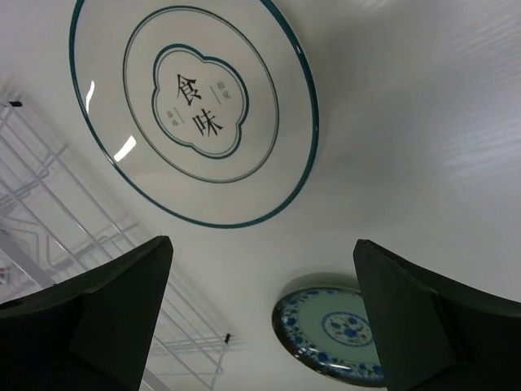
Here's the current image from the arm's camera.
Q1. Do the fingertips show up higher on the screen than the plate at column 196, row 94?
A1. no

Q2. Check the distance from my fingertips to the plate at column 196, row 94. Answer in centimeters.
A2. 14.6

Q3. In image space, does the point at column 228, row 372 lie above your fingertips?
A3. no

